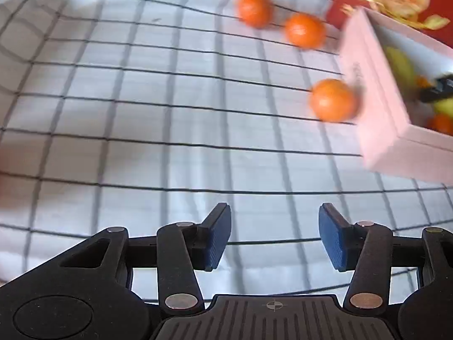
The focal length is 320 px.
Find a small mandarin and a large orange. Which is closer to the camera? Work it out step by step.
Small mandarin: at (255, 7), depth ~ 34.1 cm
Large orange: at (331, 98), depth ~ 28.7 cm
Depths: 28.7 < 34.1
Closer to the camera: large orange
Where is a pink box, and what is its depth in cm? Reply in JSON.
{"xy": [397, 146], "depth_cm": 25.6}
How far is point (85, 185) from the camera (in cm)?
19.0
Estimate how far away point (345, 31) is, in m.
0.384
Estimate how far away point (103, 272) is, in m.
0.065
